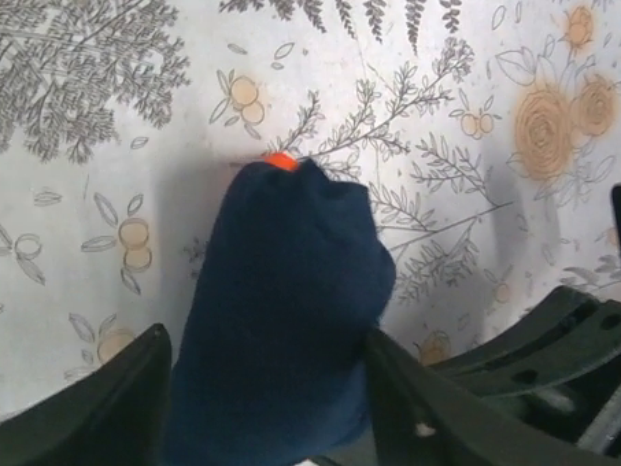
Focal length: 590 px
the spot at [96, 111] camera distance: 0.18 metres
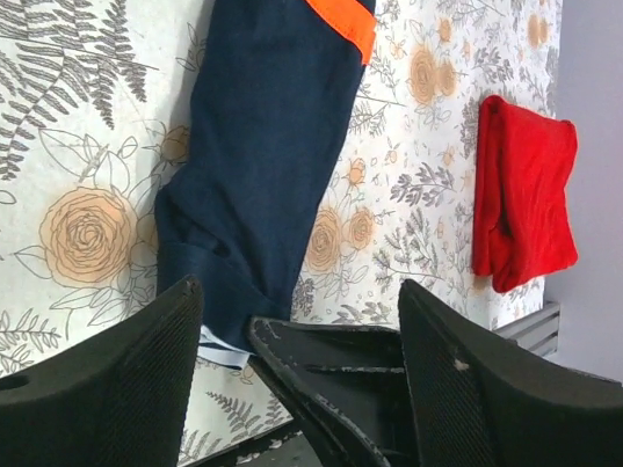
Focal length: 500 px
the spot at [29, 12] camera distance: 0.18 metres
